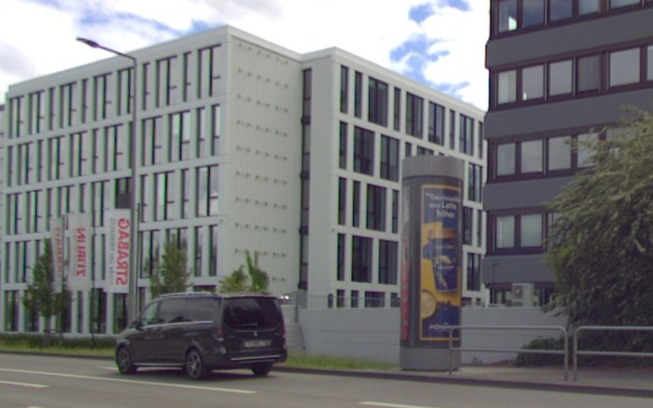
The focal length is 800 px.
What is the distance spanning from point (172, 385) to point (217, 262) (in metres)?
32.1

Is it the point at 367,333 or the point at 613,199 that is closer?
the point at 613,199

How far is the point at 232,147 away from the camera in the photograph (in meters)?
50.5

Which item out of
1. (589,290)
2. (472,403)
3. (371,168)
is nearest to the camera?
(472,403)

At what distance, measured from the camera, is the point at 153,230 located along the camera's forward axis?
5388cm

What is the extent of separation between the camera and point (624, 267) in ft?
57.8

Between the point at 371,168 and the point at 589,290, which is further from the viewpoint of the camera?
the point at 371,168

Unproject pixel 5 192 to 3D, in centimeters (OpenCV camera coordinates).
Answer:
(-2343, -56, 6664)

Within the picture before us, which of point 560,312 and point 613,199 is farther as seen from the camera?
point 560,312

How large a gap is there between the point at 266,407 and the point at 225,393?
2559mm

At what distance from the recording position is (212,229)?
50611mm

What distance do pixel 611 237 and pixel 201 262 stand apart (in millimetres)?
35889

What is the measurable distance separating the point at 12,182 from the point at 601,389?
2353 inches

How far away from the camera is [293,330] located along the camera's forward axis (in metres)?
17.8

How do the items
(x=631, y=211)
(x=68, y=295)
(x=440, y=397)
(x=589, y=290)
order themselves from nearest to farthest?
(x=440, y=397) → (x=631, y=211) → (x=589, y=290) → (x=68, y=295)

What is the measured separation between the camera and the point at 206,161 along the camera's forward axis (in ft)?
167

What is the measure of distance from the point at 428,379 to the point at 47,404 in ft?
22.6

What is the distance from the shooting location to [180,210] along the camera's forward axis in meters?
52.4

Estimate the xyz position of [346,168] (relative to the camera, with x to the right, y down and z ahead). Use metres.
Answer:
(1.40, -2.19, 53.21)

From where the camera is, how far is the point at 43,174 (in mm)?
63215

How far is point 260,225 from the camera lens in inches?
2025

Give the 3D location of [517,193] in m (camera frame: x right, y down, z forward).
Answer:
(8.75, -0.58, 36.25)

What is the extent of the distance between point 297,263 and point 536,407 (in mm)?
42505
